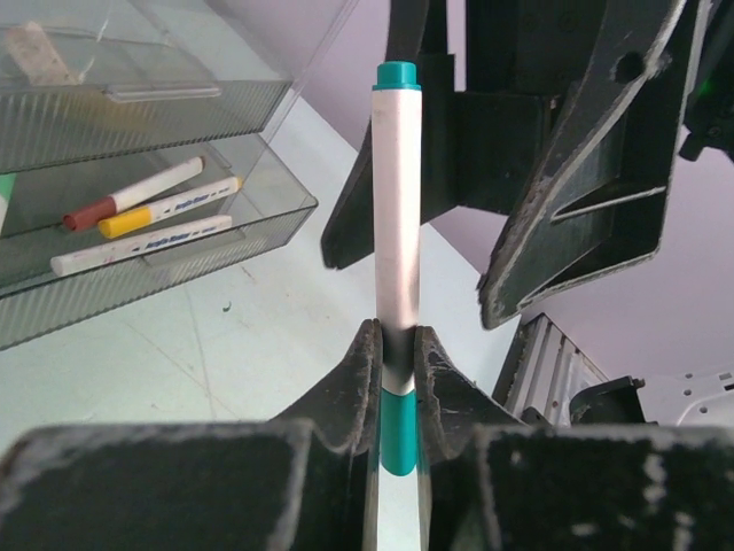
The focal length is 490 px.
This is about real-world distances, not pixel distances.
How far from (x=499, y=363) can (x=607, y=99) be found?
499 millimetres

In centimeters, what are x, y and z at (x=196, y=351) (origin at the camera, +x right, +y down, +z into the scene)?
(-12.4, 5.6, 37.2)

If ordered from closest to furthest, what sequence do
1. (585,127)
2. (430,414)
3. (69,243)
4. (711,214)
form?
(430,414)
(585,127)
(69,243)
(711,214)

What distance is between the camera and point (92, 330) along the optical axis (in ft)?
1.112

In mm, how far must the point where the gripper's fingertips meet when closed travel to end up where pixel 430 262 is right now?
495

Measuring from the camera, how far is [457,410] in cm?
8.2

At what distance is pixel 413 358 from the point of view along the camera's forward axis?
0.367ft

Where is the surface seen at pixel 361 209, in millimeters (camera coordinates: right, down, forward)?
(-1, -23, 176)

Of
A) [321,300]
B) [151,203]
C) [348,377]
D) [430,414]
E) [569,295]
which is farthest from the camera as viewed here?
[569,295]

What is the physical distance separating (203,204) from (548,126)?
284 mm

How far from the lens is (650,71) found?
0.413 feet

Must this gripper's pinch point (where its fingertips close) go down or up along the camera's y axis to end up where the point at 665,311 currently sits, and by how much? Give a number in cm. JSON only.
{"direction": "down", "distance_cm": 3.2}

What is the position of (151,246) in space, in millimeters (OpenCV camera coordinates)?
(-134, -18, 322)

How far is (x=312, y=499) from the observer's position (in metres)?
0.034

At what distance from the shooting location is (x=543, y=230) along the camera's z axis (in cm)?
13.2

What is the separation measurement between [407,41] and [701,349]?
0.672 metres

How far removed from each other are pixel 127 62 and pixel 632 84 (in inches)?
13.09

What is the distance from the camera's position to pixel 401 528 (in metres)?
0.090

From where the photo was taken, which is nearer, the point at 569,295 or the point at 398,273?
the point at 398,273

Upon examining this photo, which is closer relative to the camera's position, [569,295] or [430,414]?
[430,414]

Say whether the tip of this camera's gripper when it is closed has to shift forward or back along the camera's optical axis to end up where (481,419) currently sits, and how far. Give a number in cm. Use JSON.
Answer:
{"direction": "back", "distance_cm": 7.0}

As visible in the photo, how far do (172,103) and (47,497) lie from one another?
0.292 metres

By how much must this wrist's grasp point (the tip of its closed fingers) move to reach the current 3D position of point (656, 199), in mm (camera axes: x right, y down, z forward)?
(84, -44, 6)

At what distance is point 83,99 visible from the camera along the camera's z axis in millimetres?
242

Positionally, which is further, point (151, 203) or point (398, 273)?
point (151, 203)

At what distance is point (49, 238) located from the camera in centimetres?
30.1

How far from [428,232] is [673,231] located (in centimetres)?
32.0
